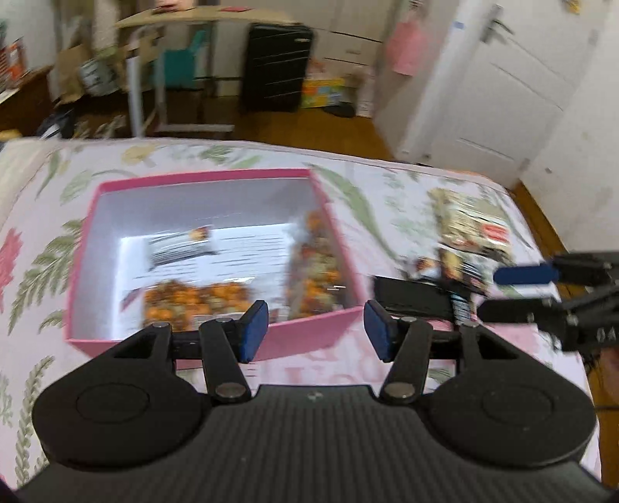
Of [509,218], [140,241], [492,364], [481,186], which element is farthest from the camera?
[481,186]

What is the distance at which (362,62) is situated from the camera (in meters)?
1.620

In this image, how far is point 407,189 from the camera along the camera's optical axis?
22.72 inches

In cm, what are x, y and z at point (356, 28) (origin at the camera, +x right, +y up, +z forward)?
(26.8, 130.1, 141.9)

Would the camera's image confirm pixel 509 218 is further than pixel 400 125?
No

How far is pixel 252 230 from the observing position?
1.398 feet

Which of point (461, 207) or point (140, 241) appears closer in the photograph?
point (140, 241)

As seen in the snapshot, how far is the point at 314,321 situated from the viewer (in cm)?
24.7

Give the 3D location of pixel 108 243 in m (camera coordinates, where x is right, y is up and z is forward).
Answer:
(-0.269, -0.006, 0.313)

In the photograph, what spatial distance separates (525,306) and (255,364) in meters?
0.278

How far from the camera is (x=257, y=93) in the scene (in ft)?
4.780

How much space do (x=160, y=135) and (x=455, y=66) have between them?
4.751 ft

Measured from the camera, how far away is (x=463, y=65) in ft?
3.511

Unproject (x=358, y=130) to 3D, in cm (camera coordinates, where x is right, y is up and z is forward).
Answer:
(27.5, 65.6, 165.4)

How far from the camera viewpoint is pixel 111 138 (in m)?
1.079

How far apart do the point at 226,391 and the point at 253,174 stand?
12.86 inches

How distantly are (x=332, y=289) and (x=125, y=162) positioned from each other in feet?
1.543

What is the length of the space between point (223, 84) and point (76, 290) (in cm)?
168.2

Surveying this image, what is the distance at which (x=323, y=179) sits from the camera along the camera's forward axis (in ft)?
1.778

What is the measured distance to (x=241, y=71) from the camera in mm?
1350

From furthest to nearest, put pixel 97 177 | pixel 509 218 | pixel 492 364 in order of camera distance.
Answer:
pixel 509 218 → pixel 97 177 → pixel 492 364

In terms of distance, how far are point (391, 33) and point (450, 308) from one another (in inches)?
67.62

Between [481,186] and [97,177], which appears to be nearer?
[97,177]
